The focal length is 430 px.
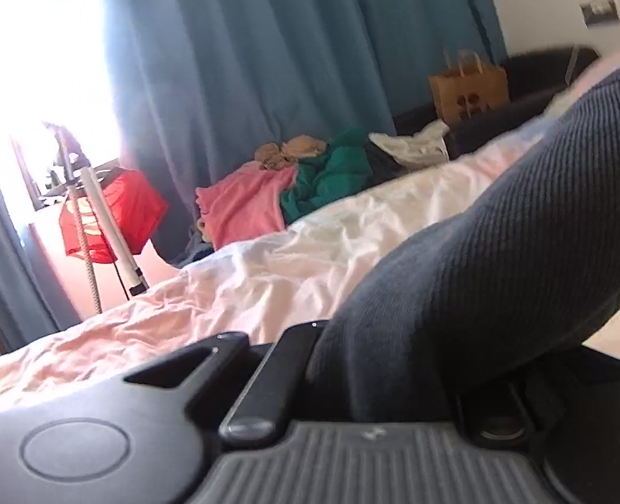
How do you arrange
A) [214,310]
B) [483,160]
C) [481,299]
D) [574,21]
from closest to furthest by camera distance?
[481,299] → [214,310] → [483,160] → [574,21]

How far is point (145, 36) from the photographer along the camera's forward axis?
61.76 inches

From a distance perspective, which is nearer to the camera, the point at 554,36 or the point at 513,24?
the point at 554,36

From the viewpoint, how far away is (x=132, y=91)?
1639 mm

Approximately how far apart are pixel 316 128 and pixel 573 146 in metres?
1.868

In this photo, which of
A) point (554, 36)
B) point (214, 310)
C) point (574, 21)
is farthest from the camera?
point (554, 36)

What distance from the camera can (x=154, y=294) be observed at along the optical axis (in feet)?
2.417

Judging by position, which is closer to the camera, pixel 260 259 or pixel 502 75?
pixel 260 259

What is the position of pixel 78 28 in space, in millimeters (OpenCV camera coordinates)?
(-1142, -988, 1628)

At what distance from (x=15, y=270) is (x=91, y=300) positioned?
0.422 metres

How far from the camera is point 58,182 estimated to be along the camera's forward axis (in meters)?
1.894

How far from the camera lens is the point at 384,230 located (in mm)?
669

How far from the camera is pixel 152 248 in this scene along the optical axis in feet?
5.556

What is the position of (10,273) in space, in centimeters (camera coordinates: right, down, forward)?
(-146.5, 14.9, 172.5)

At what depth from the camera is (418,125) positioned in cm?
181.6

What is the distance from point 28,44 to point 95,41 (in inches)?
20.00

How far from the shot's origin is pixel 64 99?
68.90 inches

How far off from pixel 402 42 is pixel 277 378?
1.969m

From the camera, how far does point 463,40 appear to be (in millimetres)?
1782

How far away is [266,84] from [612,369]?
186.0cm

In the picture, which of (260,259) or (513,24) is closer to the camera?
(260,259)

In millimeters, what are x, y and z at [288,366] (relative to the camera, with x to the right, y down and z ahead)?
(-5, 22, 80)

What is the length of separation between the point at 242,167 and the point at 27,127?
3.940ft
